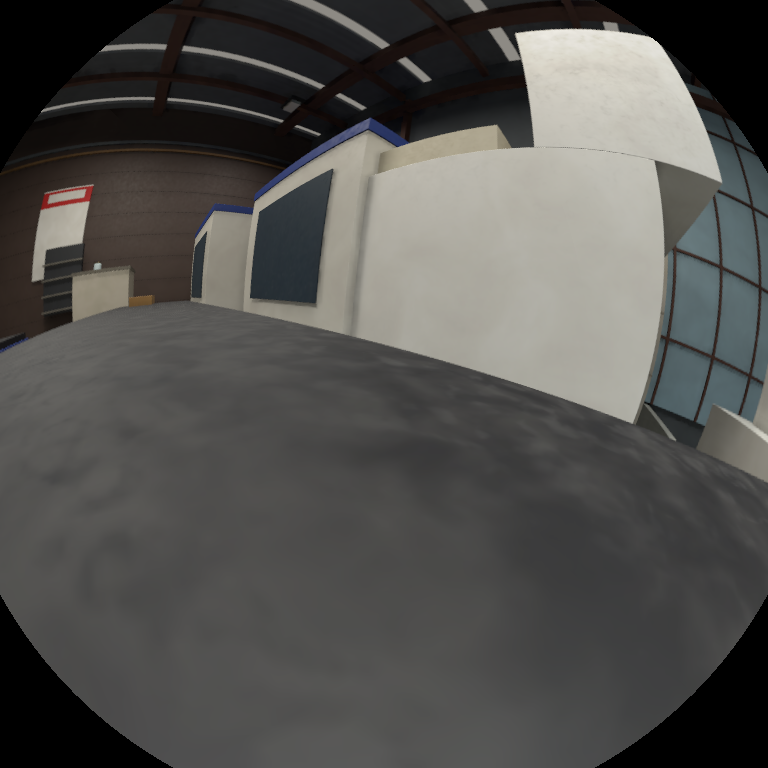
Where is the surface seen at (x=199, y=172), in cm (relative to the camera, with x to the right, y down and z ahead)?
(-371.0, -425.3, 313.9)

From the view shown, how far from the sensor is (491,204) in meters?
0.657

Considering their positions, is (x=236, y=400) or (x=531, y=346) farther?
(x=531, y=346)

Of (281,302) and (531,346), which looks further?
(281,302)

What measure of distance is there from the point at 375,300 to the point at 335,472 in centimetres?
105.2

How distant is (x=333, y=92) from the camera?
2.538m

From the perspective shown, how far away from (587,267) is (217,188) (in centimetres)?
623.4

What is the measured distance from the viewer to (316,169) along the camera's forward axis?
113.6cm

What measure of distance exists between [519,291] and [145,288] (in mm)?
5799

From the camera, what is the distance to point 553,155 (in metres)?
0.465

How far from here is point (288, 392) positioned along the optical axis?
14.1 centimetres

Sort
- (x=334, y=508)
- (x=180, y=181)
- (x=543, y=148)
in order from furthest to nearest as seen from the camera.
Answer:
(x=180, y=181) → (x=543, y=148) → (x=334, y=508)

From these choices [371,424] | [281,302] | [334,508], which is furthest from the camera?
[281,302]

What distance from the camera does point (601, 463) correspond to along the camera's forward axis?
0.094 m

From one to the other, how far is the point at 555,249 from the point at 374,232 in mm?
733

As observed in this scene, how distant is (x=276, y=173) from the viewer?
4.332m

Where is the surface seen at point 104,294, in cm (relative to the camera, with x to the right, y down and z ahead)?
(-396.6, -127.0, 205.9)

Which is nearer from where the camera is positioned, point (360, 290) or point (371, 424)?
point (371, 424)

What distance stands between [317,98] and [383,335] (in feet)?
17.881

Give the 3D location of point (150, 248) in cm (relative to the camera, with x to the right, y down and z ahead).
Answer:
(-440.8, -255.8, 311.2)

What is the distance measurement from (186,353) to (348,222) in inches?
42.83

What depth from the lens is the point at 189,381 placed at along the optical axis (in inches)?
5.34

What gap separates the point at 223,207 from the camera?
189.4cm
